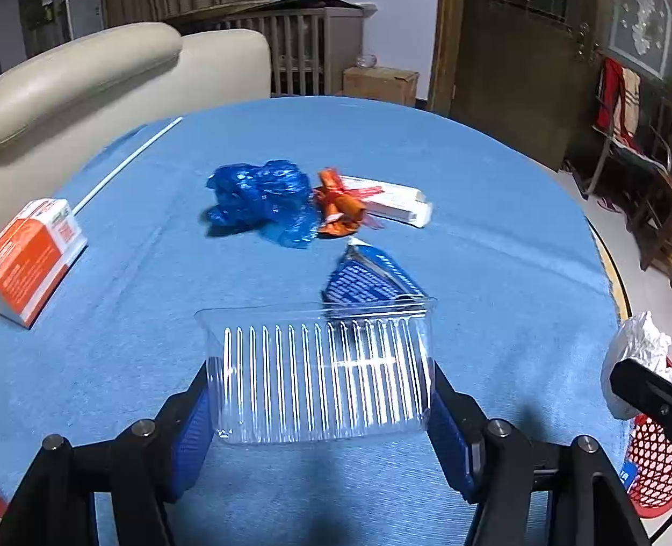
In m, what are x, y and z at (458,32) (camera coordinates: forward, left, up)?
(1.807, -0.914, 1.733)

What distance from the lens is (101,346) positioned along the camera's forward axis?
0.221 metres

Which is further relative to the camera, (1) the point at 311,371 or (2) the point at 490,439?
(1) the point at 311,371

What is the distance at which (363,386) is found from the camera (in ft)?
0.323

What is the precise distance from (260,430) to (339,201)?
0.262 m

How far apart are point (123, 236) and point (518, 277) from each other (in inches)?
16.96

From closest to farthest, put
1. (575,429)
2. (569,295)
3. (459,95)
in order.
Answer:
(575,429) → (569,295) → (459,95)

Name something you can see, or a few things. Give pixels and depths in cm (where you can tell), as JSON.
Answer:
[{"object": "red basket", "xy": [654, 468]}, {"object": "clear ribbed plastic tray", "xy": [320, 376]}, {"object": "blue tablecloth", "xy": [505, 258], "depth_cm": 31.5}]

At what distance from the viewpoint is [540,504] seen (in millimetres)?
150

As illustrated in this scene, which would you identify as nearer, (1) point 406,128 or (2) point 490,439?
(2) point 490,439

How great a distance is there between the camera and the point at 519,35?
5.064 feet

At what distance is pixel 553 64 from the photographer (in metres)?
1.520

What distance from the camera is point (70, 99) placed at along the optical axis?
364mm

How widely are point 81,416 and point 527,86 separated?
8.562 feet

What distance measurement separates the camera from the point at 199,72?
640mm

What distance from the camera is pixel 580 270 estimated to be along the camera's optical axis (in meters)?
0.308

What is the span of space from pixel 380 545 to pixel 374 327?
144 millimetres

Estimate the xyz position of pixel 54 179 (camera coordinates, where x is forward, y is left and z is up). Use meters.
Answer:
(0.413, 0.498, 0.172)
